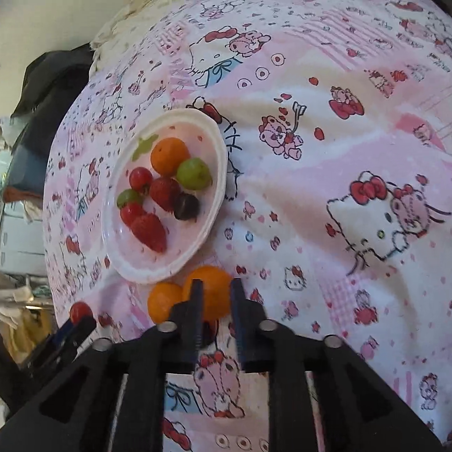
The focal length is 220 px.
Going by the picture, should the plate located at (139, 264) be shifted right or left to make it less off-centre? right
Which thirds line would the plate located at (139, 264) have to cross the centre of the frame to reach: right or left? right
